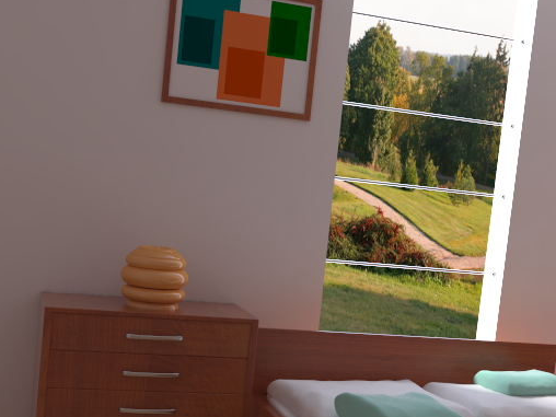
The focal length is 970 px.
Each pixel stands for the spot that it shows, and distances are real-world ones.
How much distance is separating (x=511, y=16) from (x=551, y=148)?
2338mm

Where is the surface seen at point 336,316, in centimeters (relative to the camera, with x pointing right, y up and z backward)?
(40, -74, -656)

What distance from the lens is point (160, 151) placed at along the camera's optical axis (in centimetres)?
408

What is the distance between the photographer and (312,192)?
427 centimetres

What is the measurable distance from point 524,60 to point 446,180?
215cm

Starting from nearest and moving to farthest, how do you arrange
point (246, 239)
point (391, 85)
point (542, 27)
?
point (246, 239) < point (542, 27) < point (391, 85)

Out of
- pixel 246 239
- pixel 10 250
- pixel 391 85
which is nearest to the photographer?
pixel 10 250

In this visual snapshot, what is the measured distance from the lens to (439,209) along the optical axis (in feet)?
21.8

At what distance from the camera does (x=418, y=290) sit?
21.9 feet

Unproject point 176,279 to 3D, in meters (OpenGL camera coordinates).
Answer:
(-0.39, -0.28, -3.79)

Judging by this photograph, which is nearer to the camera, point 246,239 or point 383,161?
point 246,239

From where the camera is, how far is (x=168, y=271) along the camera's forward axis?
378 centimetres

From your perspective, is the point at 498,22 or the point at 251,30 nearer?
the point at 251,30

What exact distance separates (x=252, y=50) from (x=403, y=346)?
141cm

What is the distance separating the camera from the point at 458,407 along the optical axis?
3671mm

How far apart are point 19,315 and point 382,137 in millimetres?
3268

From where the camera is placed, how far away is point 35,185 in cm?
396

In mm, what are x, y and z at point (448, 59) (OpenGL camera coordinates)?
(1155, 1005, -6622)

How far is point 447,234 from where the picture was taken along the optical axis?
6669 mm

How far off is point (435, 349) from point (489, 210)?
8.82 ft

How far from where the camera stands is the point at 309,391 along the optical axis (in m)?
3.64

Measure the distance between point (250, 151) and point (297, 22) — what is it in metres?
0.58
